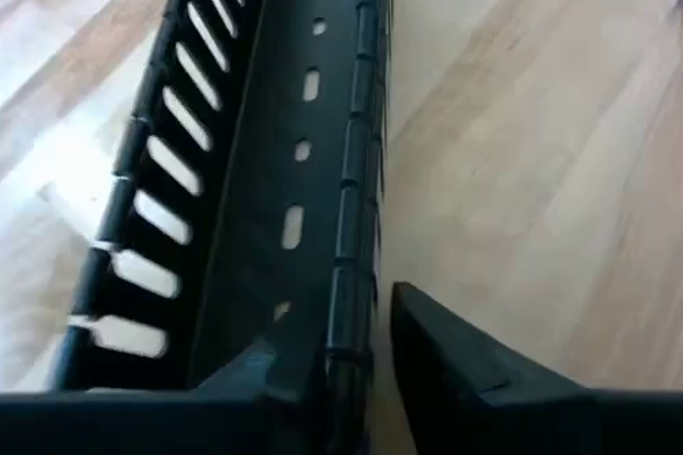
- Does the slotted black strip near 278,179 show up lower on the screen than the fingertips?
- No.
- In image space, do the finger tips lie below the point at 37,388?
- No.
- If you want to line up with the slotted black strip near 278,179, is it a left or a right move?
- Going by the photo, left.
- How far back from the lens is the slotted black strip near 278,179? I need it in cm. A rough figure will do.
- Approximately 14 cm.
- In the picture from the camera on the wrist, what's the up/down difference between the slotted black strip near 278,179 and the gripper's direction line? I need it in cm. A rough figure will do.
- Move 2 cm up.
